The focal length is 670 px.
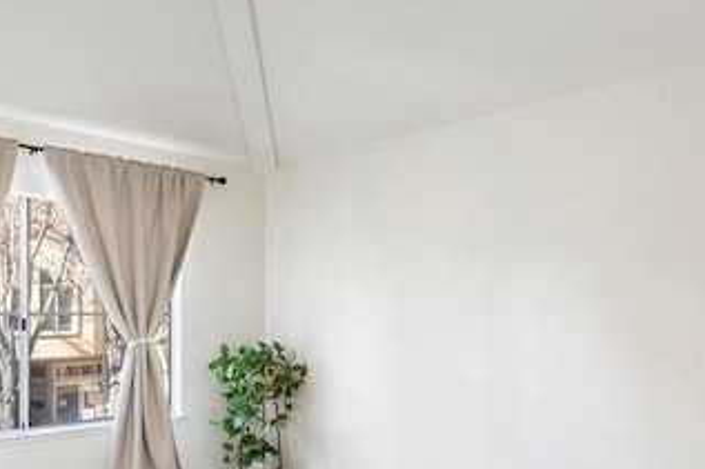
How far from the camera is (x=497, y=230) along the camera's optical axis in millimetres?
3943

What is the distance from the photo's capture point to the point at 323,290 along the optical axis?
4.96 metres

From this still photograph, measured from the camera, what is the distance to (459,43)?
11.3 feet

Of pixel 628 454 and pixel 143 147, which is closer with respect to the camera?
pixel 628 454

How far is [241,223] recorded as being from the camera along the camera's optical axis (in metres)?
5.28

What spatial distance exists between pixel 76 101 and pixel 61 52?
0.48m

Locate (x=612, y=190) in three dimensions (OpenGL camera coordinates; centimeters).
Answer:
(130, 21, -348)

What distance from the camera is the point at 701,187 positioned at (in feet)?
10.4

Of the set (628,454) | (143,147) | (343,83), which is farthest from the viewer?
(143,147)

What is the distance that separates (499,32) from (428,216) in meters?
1.31

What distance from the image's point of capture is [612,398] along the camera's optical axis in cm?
337

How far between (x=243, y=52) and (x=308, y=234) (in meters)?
1.60

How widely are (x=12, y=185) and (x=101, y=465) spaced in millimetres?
1916

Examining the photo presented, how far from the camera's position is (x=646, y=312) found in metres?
3.30

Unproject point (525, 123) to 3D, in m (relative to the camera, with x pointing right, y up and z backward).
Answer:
(0.96, 0.60, -3.88)

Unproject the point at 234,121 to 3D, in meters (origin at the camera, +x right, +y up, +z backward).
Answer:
(-0.82, 0.76, -4.67)

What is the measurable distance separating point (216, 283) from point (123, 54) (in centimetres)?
192

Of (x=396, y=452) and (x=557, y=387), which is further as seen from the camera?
(x=396, y=452)

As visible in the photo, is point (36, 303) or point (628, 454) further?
point (36, 303)

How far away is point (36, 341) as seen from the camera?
4180 mm

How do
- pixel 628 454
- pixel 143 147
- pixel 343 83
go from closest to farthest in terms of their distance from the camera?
pixel 628 454
pixel 343 83
pixel 143 147

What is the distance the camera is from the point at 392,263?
4.50 meters

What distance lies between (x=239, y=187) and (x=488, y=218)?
7.05 feet
